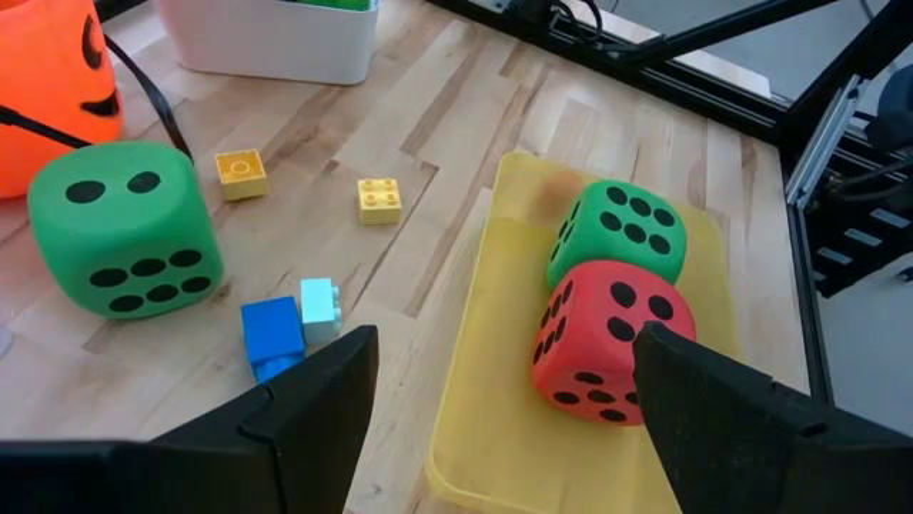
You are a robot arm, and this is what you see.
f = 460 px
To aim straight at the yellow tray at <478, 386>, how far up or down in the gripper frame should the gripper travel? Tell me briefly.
The yellow tray at <478, 386> is 5.3 inches down.
